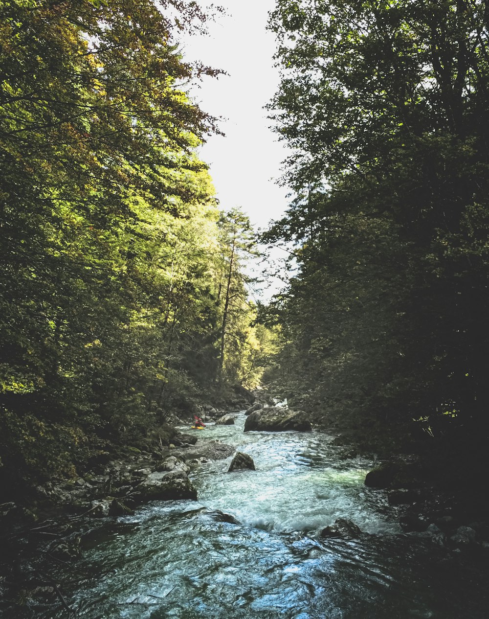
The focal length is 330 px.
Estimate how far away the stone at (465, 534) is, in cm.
555.9
